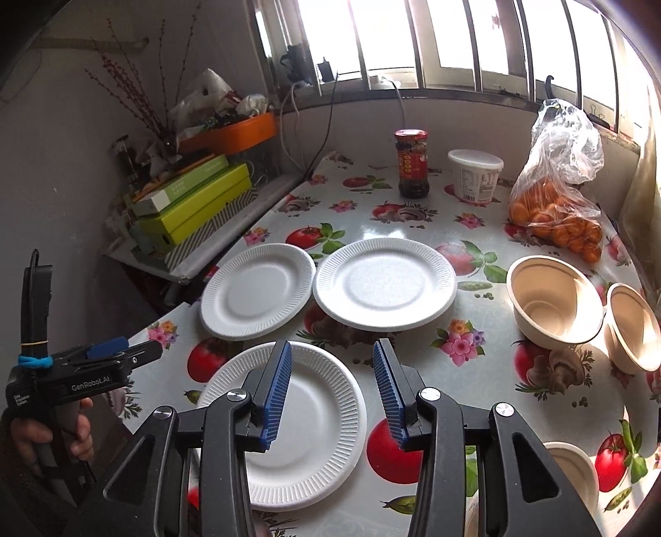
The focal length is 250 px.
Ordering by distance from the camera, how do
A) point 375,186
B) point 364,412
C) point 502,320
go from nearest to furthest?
point 364,412 < point 502,320 < point 375,186

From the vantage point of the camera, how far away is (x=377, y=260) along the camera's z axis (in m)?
0.35

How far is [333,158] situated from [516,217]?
0.50 meters

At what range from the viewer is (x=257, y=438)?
2.46 inches

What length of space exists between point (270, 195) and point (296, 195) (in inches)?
4.42

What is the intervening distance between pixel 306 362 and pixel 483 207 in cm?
43.9

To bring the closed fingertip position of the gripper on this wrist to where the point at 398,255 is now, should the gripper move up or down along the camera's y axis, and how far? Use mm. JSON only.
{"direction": "up", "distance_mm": 72}

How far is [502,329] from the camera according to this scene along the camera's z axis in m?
0.23

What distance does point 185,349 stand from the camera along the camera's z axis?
30.2 centimetres

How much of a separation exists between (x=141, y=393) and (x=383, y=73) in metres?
0.82

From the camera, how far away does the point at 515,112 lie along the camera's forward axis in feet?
1.23

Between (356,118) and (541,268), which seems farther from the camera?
(356,118)

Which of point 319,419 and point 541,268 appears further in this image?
point 541,268

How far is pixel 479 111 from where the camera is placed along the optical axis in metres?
0.42

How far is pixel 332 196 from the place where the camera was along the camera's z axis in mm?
550

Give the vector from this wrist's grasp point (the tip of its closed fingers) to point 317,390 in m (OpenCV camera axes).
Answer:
(-0.013, 0.068, 0.095)

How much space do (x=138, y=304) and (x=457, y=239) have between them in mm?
1243

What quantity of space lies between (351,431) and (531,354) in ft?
0.67

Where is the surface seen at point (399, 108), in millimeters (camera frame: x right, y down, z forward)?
(171, -424, 505)

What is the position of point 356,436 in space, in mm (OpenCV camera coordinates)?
(22, 130, 183)

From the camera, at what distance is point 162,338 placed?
1.030ft

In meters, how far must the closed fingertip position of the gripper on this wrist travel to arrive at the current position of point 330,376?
0.12

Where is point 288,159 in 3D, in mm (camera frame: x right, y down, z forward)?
(-131, -380, 728)

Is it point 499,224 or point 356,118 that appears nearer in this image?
point 499,224

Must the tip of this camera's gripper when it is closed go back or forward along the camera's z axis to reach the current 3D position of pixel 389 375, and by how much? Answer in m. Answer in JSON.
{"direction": "back", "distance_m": 0.041}

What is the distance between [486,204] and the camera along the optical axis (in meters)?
0.43

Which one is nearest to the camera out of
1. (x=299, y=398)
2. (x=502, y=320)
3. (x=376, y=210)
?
(x=299, y=398)
